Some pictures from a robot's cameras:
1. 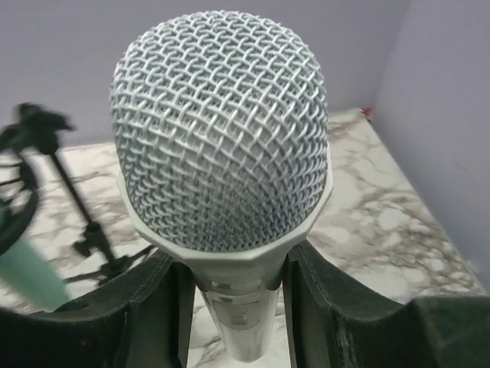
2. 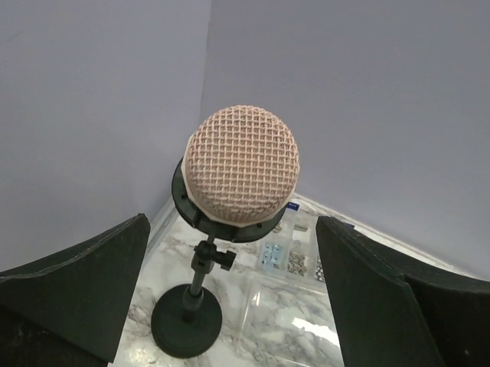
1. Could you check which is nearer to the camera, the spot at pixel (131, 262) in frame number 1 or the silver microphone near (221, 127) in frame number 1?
silver microphone near (221, 127) in frame number 1
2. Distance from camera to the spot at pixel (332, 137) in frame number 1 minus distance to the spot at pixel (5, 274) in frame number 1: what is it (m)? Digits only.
0.458
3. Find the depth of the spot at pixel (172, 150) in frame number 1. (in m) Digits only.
0.063
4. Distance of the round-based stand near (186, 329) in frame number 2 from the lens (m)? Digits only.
0.452
